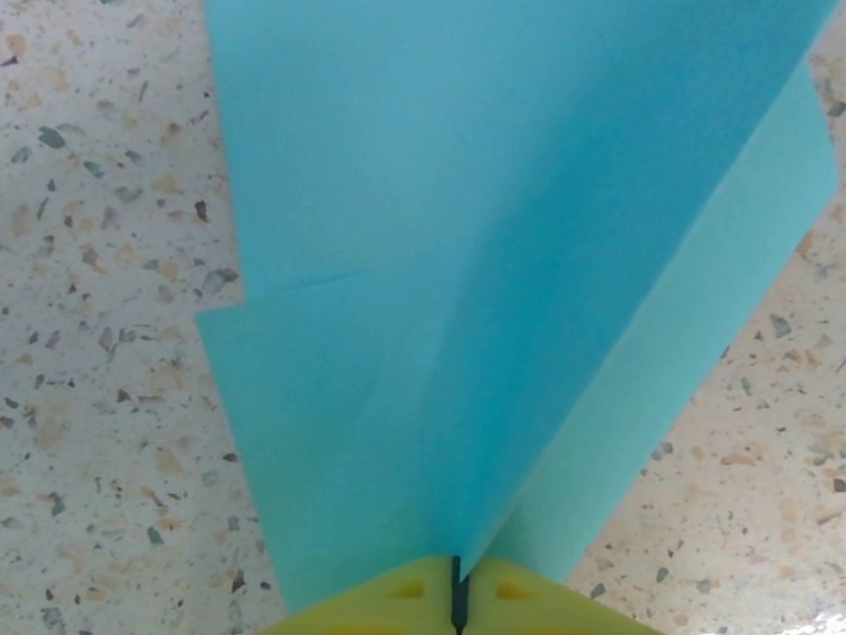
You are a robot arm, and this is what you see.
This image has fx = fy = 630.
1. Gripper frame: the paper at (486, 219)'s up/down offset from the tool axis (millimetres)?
up by 48
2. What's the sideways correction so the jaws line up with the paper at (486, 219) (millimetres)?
right by 3
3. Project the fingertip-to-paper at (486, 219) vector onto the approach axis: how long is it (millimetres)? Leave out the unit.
31
